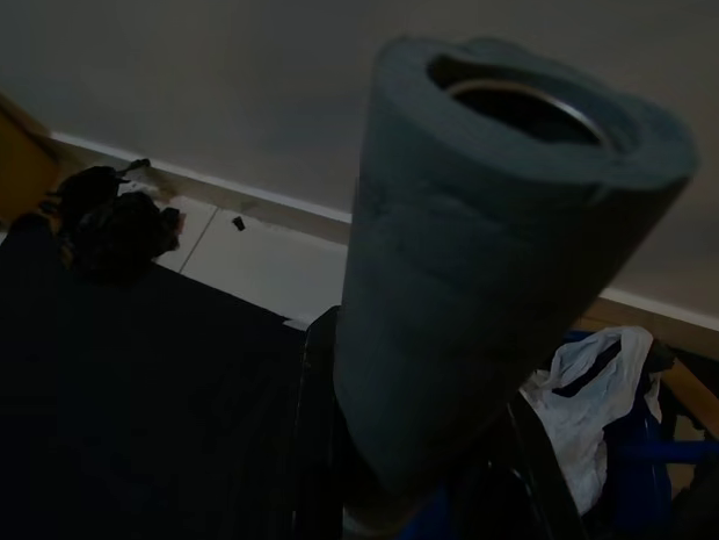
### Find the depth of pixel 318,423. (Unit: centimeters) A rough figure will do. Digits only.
6

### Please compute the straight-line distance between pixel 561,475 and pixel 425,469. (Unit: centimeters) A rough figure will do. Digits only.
2

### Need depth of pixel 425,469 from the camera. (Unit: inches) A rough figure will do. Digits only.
3

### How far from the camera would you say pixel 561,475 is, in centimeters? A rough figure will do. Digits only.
7

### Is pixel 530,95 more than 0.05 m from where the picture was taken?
Yes

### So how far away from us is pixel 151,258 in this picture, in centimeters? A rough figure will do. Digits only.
81

